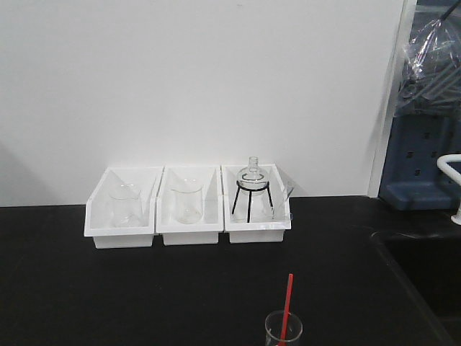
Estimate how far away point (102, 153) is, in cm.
97.1
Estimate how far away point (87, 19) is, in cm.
83.3
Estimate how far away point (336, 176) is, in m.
1.04
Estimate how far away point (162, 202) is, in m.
0.83
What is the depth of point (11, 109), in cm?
89.9
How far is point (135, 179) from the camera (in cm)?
98.6
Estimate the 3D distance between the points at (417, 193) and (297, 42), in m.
0.53
